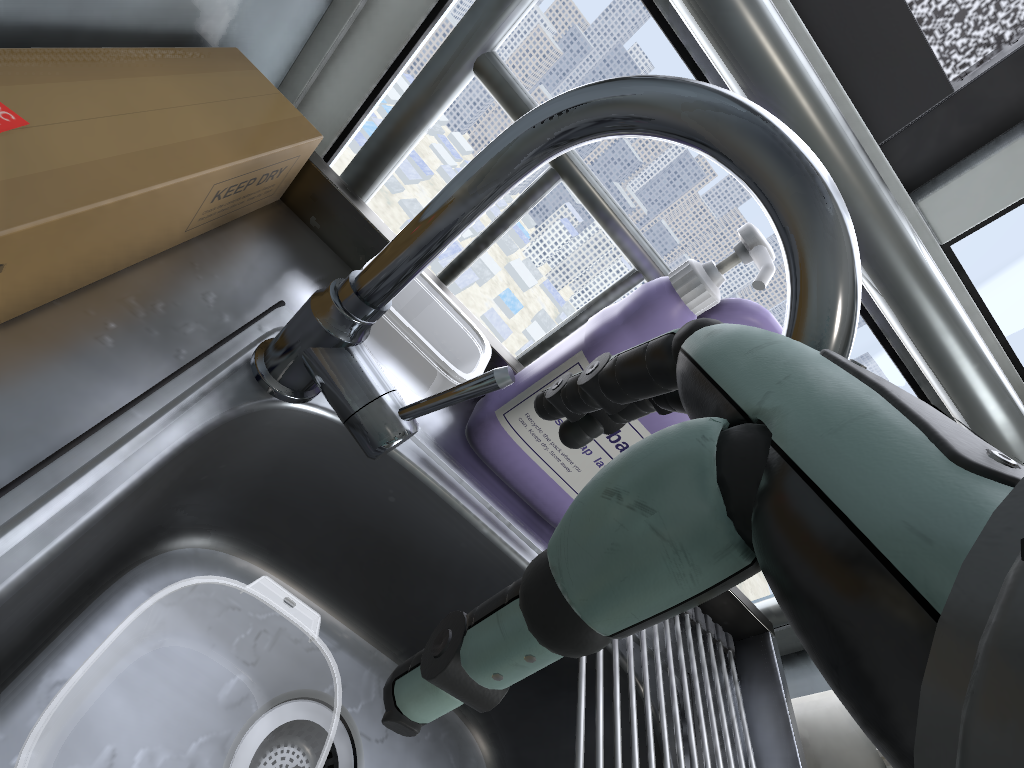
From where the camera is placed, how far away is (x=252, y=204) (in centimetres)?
42.1

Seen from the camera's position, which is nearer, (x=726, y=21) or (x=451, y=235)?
(x=451, y=235)

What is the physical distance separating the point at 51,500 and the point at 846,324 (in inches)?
13.35

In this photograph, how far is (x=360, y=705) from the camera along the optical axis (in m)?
0.488

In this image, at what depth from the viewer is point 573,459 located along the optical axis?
45.2 cm

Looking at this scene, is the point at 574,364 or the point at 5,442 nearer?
the point at 5,442

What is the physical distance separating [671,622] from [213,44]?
694 millimetres

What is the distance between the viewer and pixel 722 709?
1.776ft

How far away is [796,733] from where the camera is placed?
0.544m

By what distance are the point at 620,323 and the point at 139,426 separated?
1.026 ft

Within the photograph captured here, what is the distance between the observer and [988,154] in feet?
1.539

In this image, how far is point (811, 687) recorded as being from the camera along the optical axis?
0.802m

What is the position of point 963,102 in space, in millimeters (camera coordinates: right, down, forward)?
(405, -252, 468)

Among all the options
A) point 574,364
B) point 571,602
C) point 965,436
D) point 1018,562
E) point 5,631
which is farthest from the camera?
point 574,364

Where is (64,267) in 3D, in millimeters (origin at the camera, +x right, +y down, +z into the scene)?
(-228, -59, 266)

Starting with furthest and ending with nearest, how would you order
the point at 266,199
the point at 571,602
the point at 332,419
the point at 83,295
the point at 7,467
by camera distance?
the point at 266,199
the point at 332,419
the point at 83,295
the point at 7,467
the point at 571,602

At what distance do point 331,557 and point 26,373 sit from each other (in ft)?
0.947

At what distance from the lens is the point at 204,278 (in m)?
0.365

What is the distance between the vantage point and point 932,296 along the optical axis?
0.463 metres

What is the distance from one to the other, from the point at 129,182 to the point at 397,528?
309mm

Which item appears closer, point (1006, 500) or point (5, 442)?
point (1006, 500)

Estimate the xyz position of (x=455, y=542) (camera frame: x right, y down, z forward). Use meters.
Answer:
(-0.049, 0.137, 0.450)

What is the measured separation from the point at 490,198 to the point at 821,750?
27.31 inches
